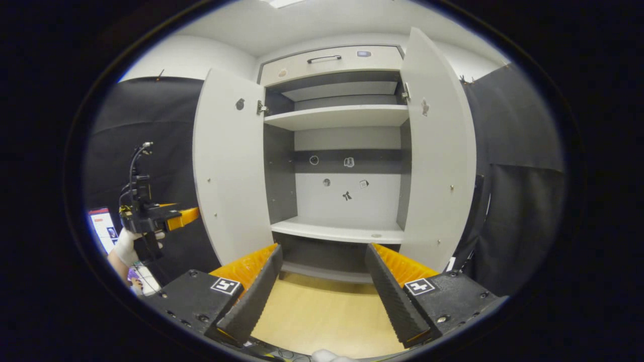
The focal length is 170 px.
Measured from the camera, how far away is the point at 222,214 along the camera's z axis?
0.839 feet

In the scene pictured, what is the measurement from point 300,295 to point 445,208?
1.582 ft

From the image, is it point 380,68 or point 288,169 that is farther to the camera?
point 288,169

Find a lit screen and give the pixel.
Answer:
(103, 226)

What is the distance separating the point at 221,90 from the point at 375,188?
0.478m

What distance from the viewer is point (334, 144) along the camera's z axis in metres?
0.464

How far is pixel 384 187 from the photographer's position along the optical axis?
0.443 meters

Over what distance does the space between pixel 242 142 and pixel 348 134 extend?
0.293 m

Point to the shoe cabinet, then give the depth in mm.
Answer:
(342, 229), 402 mm

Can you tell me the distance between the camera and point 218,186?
0.250 meters

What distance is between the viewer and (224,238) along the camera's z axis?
25.7cm

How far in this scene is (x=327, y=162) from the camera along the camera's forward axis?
483 millimetres

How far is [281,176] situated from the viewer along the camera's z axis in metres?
0.450

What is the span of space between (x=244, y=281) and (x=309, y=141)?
0.470 m

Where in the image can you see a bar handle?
(327, 59)

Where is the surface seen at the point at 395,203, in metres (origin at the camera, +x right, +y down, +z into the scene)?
(0.214, 0.064, 0.440)

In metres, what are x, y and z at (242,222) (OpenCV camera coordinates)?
(-0.173, 0.092, 0.306)

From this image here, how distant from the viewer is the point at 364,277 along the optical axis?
363 mm

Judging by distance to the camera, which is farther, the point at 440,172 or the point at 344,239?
the point at 344,239
